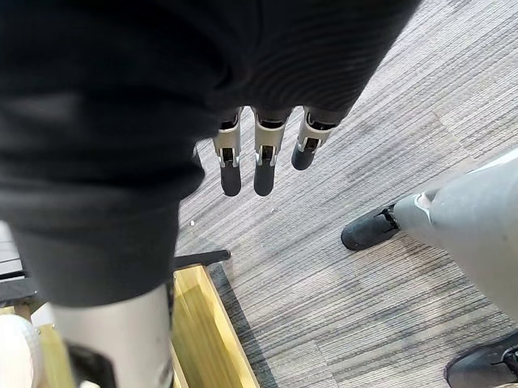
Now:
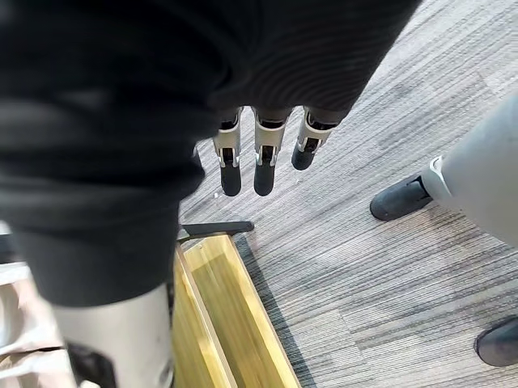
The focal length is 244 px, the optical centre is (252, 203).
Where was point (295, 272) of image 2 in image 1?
[271, 301]
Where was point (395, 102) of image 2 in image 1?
[360, 138]
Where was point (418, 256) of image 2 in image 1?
[389, 286]
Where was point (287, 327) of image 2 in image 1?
[264, 360]
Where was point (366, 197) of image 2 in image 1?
[337, 227]
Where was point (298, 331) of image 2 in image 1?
[275, 363]
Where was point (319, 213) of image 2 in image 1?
[293, 242]
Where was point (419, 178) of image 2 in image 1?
[385, 210]
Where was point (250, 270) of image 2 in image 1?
[226, 300]
